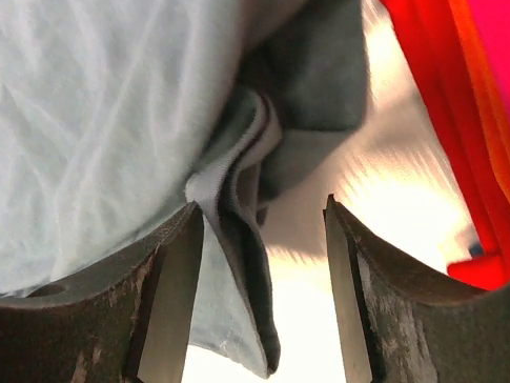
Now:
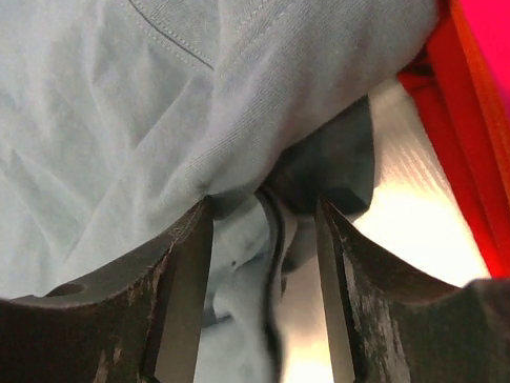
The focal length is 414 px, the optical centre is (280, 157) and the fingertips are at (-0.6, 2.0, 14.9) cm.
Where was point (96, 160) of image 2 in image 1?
[81, 91]
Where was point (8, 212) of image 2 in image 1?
[3, 152]
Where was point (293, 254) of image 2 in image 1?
[274, 176]
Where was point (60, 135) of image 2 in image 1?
[46, 64]
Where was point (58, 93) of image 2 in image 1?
[42, 17]
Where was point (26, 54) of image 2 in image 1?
out of view
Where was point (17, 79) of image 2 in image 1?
[3, 6]
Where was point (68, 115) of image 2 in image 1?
[53, 42]
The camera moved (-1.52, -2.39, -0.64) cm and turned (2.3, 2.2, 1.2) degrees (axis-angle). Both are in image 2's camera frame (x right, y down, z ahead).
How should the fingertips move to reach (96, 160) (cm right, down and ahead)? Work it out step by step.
Same point in image 1: (81, 91)
Lens distortion: small
Corrected for the turn = (81, 91) rotated by (-2.3, -2.2, -1.2) degrees = (61, 111)
Disparity in y = 111 − 160 = -49 px
Pixels from centre = 111 − 157 = -46 px
Depth = (focal length × move down − pixels from centre × move ahead) ÷ disparity = (414 × (-2.39) − (-46) × (-0.64)) ÷ (-49) = (-989.46 − 29.44) ÷ (-49) = -1018.9 ÷ (-49) = 20.8 cm
Right of the camera = (x − centre x) × depth ÷ focal length = (96 − 280) × 20.8 ÷ 414 = -9.2 cm
Down from the camera = (y − centre y) × depth ÷ focal length = (160 − 157) × 20.8 ÷ 414 = 0.2 cm
Offset = (right, down, depth) − fingertips = (-9.2, 0.2, 20.8) − (-0.6, 2.0, 14.9) = (-8.6, -1.8, 5.9) cm
If I closed now, would that point be between the fingertips? no
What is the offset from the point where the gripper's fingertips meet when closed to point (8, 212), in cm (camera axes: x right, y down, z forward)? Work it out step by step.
Same point in image 1: (3, 152)
Lens distortion: small
Corrected for the turn = (3, 152) rotated by (-2.3, -2.2, -1.2) degrees = (-21, 175)
Disparity in y = 175 − 212 = -37 px
Pixels from centre = 175 − 157 = 18 px
Depth = (focal length × move down − pixels from centre × move ahead) ÷ disparity = (414 × (-2.39) − 18 × (-0.64)) ÷ (-37) = (-989.46 − (-11.52)) ÷ (-37) = -977.94 ÷ (-37) = 26.4 cm
Right of the camera ≈ -17.6 cm
Down from the camera ≈ 3.5 cm
Offset = (right, down, depth) − fingertips = (-17.6, 3.5, 26.4) − (-0.6, 2.0, 14.9) = (-17.0, 1.5, 11.5) cm
If I closed now, would that point be between the fingertips? no
